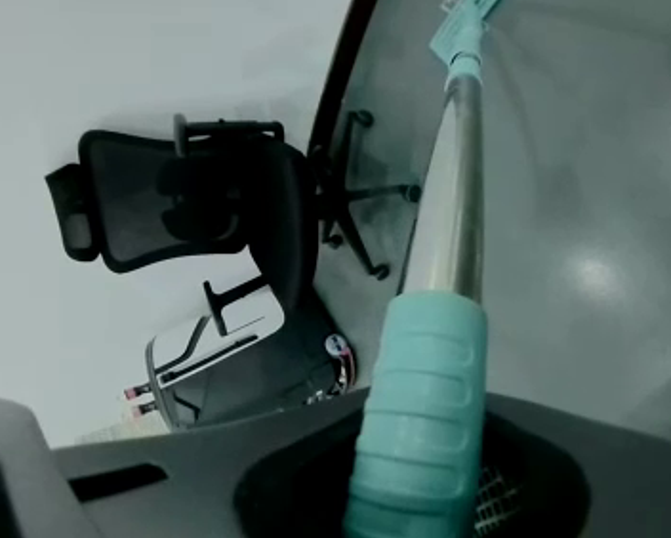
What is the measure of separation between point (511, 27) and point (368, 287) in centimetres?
113.6

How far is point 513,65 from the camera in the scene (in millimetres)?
527

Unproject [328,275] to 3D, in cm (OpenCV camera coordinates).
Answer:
(-3.8, 3.8, 165.3)

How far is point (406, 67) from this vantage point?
82.4cm

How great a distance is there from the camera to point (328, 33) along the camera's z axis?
36.14 inches

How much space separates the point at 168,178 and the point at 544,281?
123.4 centimetres

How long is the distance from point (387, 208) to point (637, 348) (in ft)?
3.078

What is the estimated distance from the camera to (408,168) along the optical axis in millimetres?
938

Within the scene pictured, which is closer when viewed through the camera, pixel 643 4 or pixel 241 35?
pixel 643 4

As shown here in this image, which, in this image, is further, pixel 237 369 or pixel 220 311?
pixel 237 369

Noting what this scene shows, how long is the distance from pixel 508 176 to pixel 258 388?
1.489m

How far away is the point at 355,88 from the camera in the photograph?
107.1 cm

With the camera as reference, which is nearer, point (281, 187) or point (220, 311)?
point (281, 187)

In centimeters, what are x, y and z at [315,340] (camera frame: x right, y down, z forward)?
(-12.0, 40.5, 168.7)

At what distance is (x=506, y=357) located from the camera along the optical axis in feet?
2.619

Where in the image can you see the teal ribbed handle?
(416,424)

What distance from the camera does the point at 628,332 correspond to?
0.456 m

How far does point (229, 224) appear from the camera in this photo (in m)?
1.175
